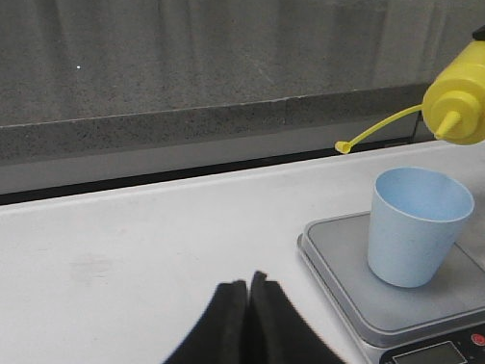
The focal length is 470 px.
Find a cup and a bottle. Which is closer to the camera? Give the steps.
Cup: at (422, 208), depth ~ 41.8 cm
Bottle: at (456, 105), depth ~ 36.8 cm
Compare the depths: 36.8 < 41.8
Closer: bottle
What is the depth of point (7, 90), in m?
0.56
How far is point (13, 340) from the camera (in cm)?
39.3
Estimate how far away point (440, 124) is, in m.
0.39
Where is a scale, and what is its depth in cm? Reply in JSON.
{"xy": [446, 346], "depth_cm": 38.0}
